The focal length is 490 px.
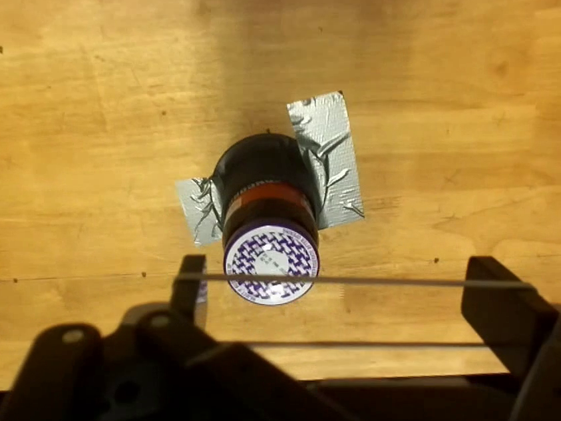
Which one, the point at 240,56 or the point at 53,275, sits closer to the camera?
the point at 240,56

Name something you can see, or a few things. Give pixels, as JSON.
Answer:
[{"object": "rubber band", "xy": [390, 282]}]

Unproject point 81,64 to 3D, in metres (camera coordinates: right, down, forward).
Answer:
(-0.166, -0.121, 0.394)

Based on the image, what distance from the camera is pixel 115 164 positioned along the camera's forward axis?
436 millimetres

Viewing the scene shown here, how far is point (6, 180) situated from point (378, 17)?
35.8cm

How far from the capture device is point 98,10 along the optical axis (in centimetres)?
37.5

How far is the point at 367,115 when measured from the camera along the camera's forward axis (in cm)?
42.4

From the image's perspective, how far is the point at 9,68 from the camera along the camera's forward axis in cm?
39.3

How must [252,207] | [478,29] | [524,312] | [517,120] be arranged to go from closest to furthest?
[524,312] → [252,207] → [478,29] → [517,120]

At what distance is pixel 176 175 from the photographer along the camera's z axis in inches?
17.44

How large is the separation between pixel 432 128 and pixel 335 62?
10.4 cm

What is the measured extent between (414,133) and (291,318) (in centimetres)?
22.8

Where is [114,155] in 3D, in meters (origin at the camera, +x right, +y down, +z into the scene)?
(-0.150, -0.050, 0.432)

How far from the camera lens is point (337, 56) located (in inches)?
15.70

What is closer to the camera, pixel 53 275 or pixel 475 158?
pixel 475 158

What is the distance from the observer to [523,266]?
50.2cm

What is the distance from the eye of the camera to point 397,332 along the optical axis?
0.54m

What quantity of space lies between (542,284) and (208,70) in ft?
1.28
